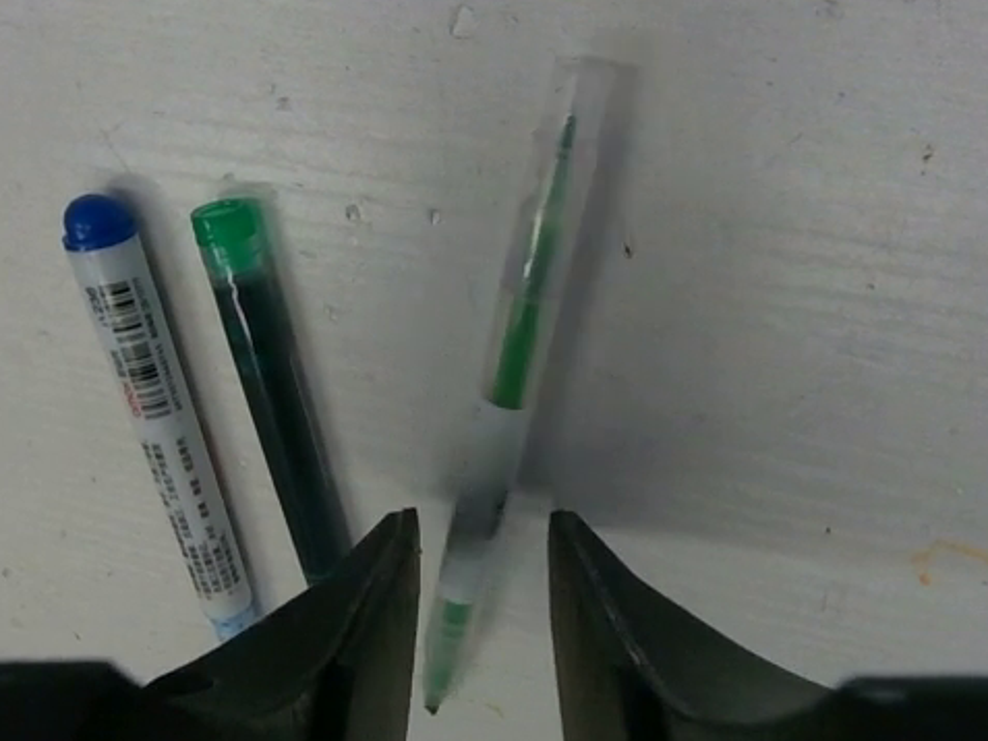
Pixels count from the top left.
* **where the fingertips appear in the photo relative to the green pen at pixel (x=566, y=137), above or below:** Below.
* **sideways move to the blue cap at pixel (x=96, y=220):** Left by 0.062 m.
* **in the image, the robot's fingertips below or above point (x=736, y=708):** Above.
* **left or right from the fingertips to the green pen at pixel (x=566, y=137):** Right.
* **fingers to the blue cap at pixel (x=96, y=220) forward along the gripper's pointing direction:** 0.021 m.
